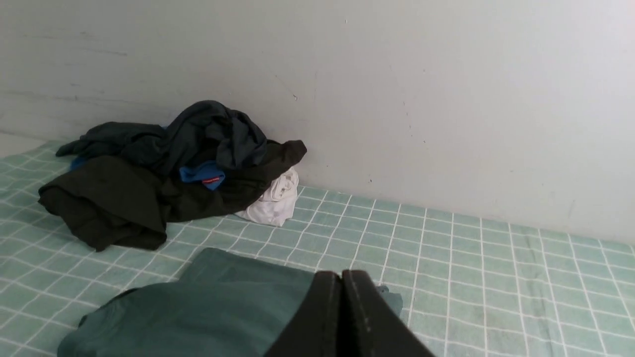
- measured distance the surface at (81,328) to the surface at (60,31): 65.6 cm
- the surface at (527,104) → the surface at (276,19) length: 42.6 cm
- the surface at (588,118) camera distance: 68.0 cm
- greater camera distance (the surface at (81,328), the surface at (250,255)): The surface at (250,255)
